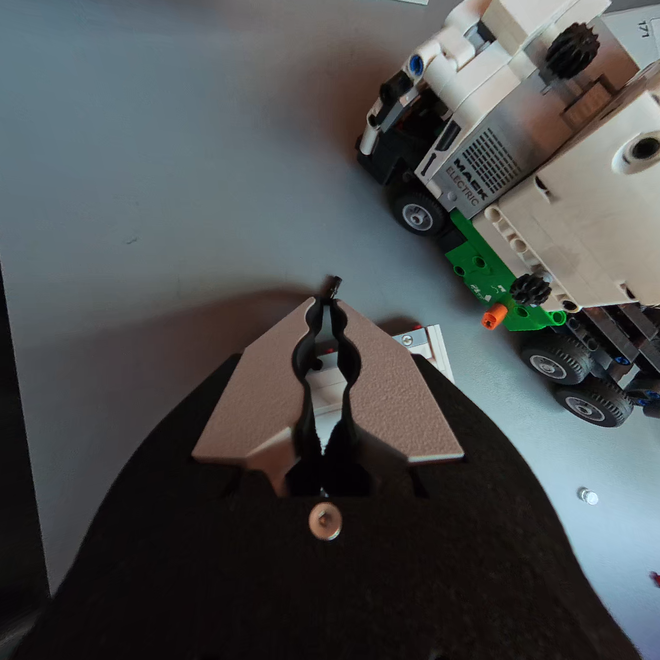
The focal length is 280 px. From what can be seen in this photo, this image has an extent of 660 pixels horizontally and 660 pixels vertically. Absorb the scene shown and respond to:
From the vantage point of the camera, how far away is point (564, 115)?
0.301 feet

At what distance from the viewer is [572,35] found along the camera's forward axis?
0.084 m

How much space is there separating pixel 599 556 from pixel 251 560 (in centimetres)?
23.8

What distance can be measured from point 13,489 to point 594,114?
27.7 cm

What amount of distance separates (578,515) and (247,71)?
32.3cm

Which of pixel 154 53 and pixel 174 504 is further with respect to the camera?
pixel 154 53

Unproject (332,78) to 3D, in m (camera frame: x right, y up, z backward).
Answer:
(0.001, 0.145, -0.160)

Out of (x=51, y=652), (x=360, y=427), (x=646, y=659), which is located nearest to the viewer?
(x=51, y=652)

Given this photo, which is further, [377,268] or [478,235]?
[377,268]

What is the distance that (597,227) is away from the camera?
0.280 ft

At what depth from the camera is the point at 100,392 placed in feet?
0.454

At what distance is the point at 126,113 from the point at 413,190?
0.154 m

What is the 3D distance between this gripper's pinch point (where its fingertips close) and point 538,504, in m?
0.117

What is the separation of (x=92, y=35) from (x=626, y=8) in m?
0.329

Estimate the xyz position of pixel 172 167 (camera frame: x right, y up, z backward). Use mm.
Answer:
(-84, 86, -147)

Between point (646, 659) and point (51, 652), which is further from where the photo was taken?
point (646, 659)

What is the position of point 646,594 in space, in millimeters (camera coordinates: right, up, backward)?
(195, -163, -171)

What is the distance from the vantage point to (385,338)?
0.103 meters

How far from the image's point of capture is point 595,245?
0.292 feet

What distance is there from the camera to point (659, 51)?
0.596ft

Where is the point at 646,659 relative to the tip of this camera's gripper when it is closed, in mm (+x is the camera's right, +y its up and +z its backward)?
(194, -216, -17)

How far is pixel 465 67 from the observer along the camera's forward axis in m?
0.088

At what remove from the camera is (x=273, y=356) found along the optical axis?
9.4 cm

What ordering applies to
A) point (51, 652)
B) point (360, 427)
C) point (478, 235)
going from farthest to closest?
point (478, 235), point (360, 427), point (51, 652)

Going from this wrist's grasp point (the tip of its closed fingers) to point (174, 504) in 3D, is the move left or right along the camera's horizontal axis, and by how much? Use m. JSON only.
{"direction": "left", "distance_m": 0.030}

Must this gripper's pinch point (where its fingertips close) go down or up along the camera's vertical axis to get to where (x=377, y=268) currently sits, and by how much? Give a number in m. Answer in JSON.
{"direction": "up", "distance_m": 0.020}

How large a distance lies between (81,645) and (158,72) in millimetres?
219
